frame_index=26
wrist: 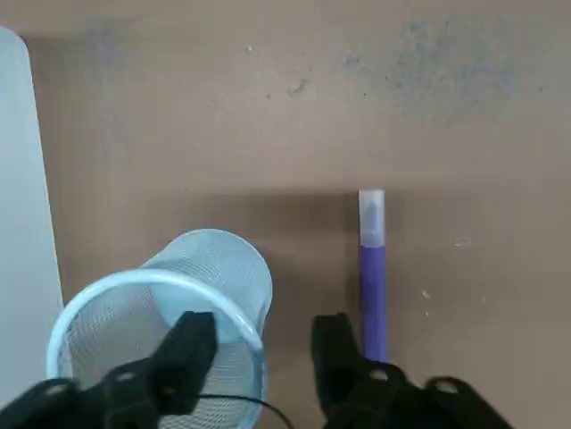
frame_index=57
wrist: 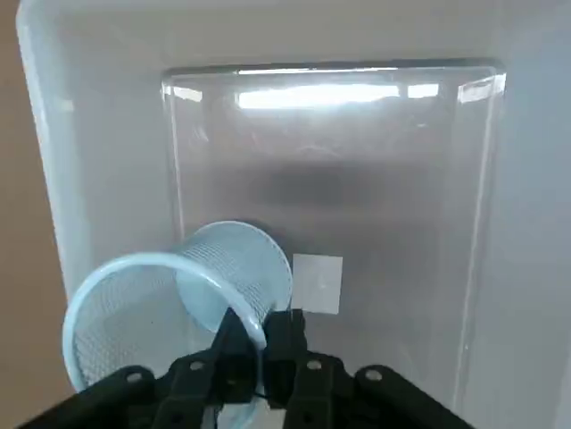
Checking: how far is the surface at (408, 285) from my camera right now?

24.9cm.

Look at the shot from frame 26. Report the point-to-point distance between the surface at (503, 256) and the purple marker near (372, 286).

9.0cm.

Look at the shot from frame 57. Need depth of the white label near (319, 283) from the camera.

25.5cm.

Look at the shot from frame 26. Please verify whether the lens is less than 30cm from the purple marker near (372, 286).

Yep.

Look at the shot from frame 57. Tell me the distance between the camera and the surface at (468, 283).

24.4cm.

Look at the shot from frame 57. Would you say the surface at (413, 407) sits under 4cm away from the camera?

Nope.

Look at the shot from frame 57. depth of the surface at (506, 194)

22.8cm.

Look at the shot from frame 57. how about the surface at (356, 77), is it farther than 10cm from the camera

Yep.

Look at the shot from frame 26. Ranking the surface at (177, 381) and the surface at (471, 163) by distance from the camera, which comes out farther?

The surface at (471, 163).

